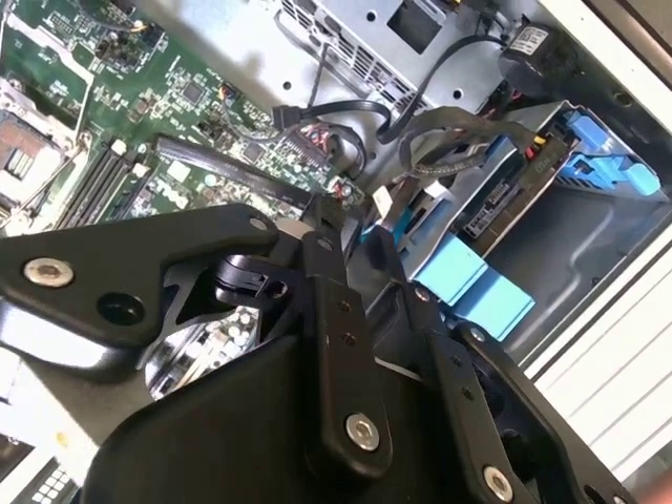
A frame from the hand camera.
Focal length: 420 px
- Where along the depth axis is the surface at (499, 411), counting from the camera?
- Approx. 10.1cm.
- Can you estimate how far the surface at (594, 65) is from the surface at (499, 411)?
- Approx. 14.7cm.
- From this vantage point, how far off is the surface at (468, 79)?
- Approx. 22.1cm.
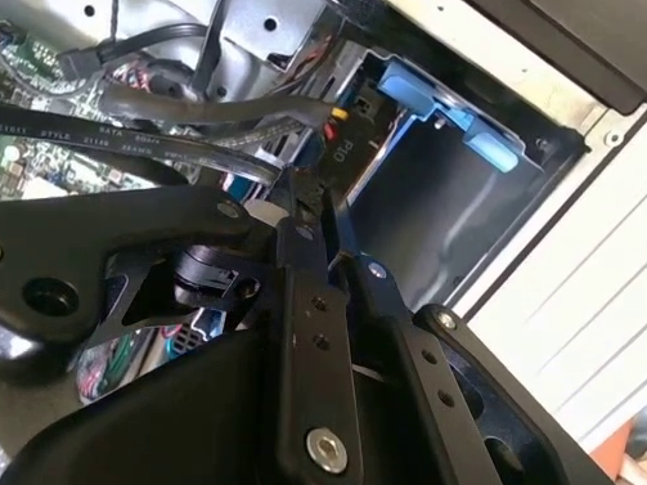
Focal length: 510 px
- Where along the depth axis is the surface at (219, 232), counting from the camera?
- Approx. 10.0cm.
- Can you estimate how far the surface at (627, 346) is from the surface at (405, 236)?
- Approx. 26.0cm.
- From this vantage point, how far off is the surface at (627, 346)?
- Approx. 39.1cm.
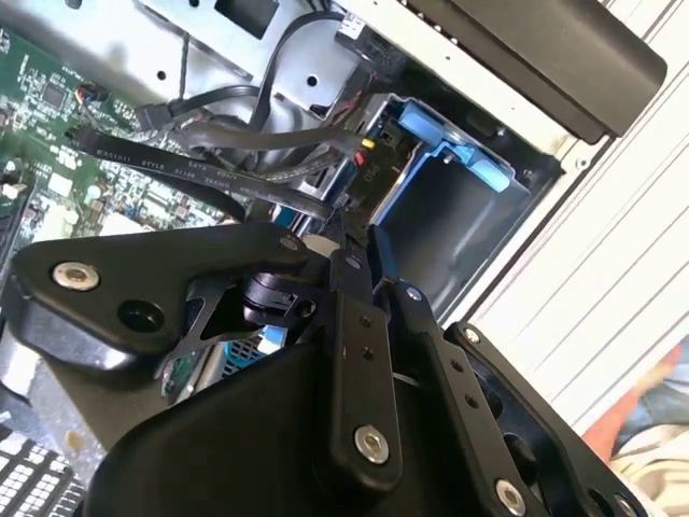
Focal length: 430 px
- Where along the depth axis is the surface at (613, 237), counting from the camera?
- Approx. 34.3cm.
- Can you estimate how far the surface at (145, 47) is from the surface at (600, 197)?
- Approx. 34.5cm.
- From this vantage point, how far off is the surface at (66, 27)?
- Approx. 26.5cm.
